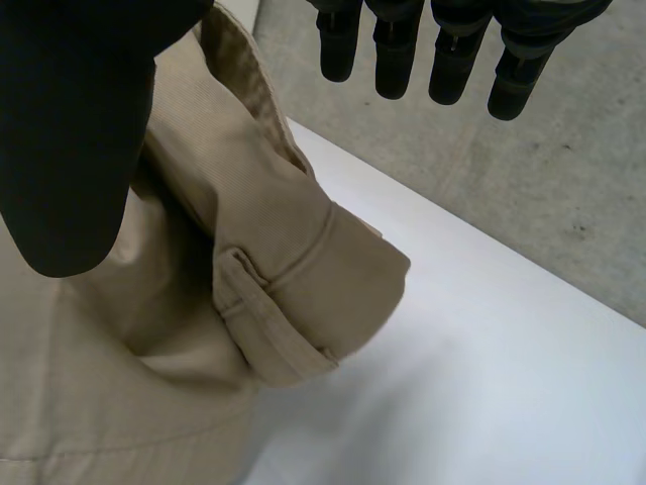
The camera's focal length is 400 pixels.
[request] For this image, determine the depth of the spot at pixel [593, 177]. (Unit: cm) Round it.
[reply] ~55 centimetres
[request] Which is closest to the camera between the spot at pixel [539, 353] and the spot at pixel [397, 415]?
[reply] the spot at pixel [397, 415]
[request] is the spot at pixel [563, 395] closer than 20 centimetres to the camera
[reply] no
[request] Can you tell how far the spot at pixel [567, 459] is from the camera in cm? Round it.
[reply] ~27 centimetres
